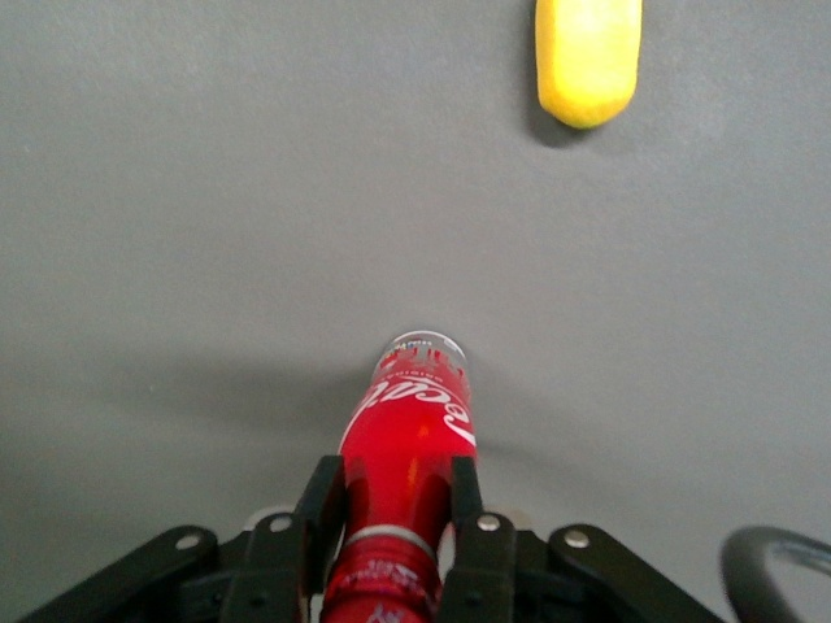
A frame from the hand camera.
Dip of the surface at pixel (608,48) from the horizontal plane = 9°
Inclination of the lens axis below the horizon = 80°
